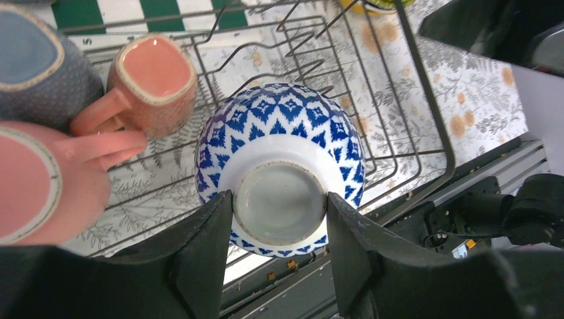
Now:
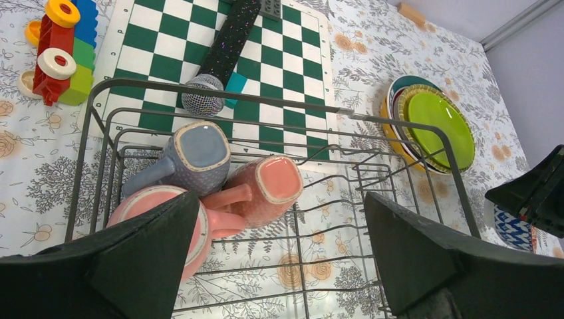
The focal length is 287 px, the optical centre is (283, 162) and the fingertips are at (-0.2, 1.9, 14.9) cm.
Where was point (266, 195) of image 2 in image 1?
[143, 96]
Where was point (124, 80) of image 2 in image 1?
out of view
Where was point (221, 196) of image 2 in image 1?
[90, 113]
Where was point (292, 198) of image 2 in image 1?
[183, 91]
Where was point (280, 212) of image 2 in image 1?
[186, 109]
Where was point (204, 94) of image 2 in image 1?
out of view
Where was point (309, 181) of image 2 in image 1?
[228, 59]
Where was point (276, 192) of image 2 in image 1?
[158, 89]
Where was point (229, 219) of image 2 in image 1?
[105, 141]
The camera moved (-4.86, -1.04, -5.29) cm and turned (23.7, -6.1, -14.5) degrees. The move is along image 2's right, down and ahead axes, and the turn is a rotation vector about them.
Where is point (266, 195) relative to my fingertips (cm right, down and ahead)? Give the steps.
Match in image 1: (143, 96)
Lens distortion: small
Corrected for the turn = (143, 96) rotated by (-23.7, 6.1, 14.5) degrees = (187, 188)
Parallax in x = 187 − 266 = -79 px
Pixels from centre = 187 − 283 = -96 px
Depth = (focal length × move right − pixels from centre × move ahead) / parallax = (287 × (-4.86) − (-96) × (-5.29)) / (-79) = (-1394.82 − 507.84) / (-79) = -1902.66 / (-79) = 24.1 cm
Right of the camera = (x − centre x) × depth / focal length = (266 − 283) × 24.1 / 287 = -1.4 cm
Down from the camera = (y − centre y) × depth / focal length = (195 − 162) × 24.1 / 287 = 2.8 cm
Offset = (right, down, depth) − fingertips = (-1.4, 2.8, 24.1) − (-0.2, 1.9, 14.9) = (-1.2, 0.9, 9.2) cm
Between the fingers? no
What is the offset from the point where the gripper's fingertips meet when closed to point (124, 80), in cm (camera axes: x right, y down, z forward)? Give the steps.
Match in image 1: out of view, so can't triangulate
Depth by eye ≈ 22.7 cm
Right of the camera ≈ -12.8 cm
Down from the camera ≈ -6.6 cm
Offset = (right, down, depth) − fingertips = (-12.8, -6.6, 22.7) − (-0.2, 1.9, 14.9) = (-12.6, -8.5, 7.8) cm
Between the fingers? no
